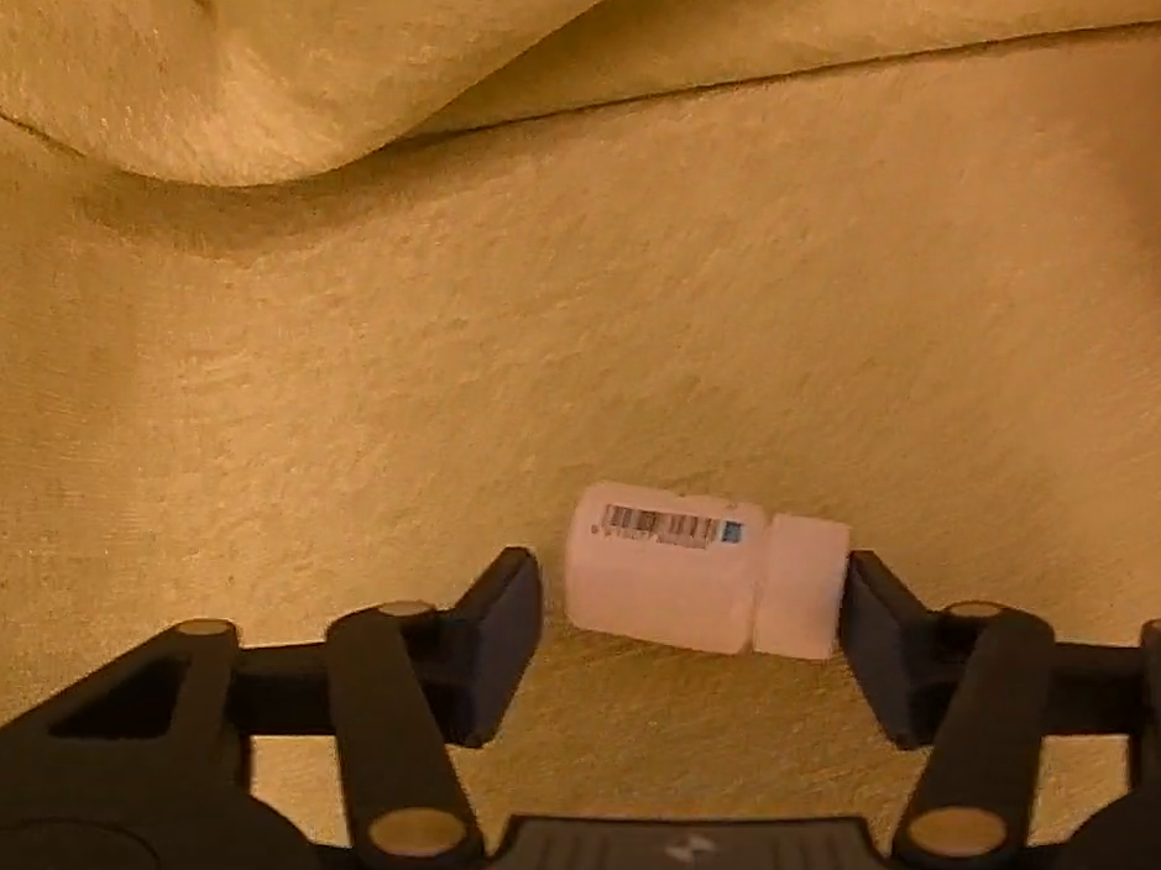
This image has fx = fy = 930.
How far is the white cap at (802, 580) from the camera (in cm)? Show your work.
Physical size ≈ 2.2 cm
Endpoints: (791, 656), (812, 518)
Size in pixels = √((812 − 791)² + (656 − 518)²) = 140 px
Distance from the camera = focal length × physical size / size in pixels = 930 × 2.2 / 140 = 14.6 cm
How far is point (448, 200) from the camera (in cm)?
20.8
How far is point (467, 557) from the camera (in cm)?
17.7
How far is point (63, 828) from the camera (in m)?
0.05
